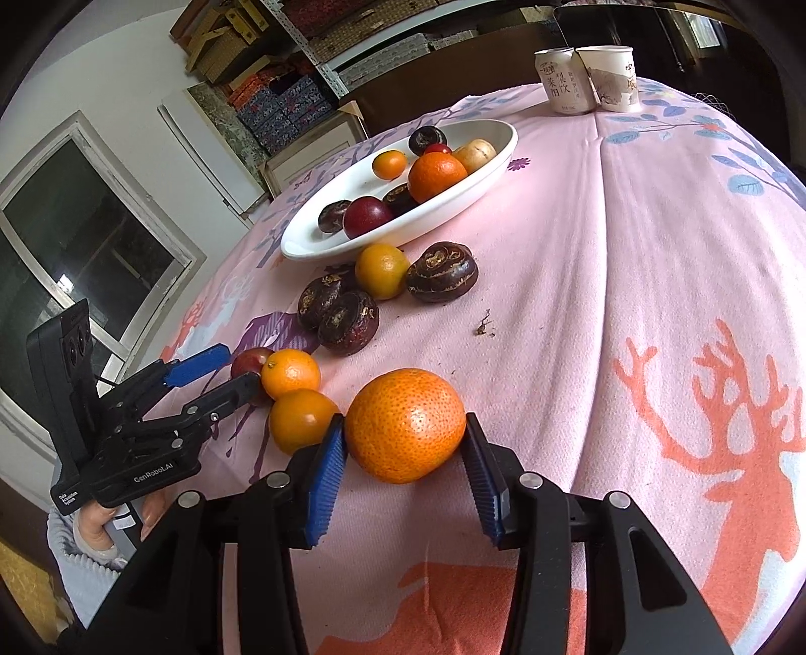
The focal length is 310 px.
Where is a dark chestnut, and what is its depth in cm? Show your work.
Pixel: (443, 273)
Edges: (418, 299), (468, 249)
Span in the image = √((468 - 418)² + (299 - 249)²) = 71 px
True span ≈ 4.1 cm
Distance = focal length · true span / span in the image = 310 · 4.1 / 71 = 17.9 cm
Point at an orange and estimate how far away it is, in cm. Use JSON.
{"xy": [404, 423], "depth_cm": 9.8}
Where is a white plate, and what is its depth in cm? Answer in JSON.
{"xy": [303, 242], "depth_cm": 30.3}
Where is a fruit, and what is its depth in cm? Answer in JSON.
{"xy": [434, 171], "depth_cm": 19.2}
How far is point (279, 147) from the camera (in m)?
1.324
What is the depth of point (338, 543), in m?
0.117
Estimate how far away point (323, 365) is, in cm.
20.2
